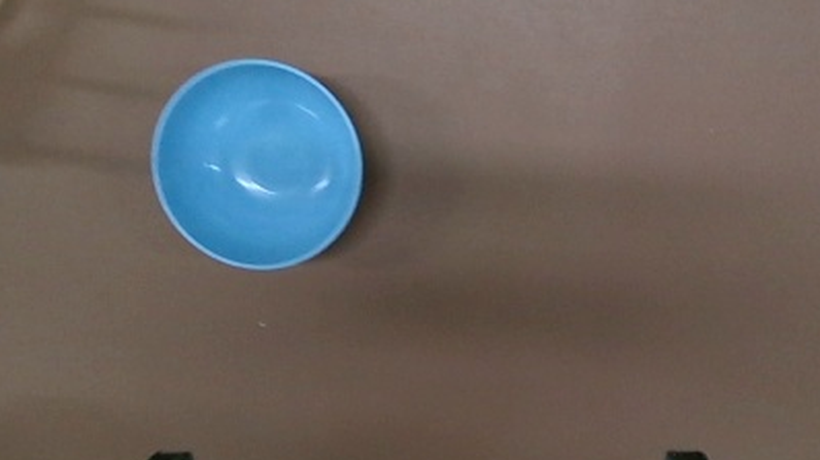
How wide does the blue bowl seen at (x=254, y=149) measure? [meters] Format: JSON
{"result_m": 0.133}
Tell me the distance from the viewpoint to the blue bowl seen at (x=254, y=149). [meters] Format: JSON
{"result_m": 0.541}
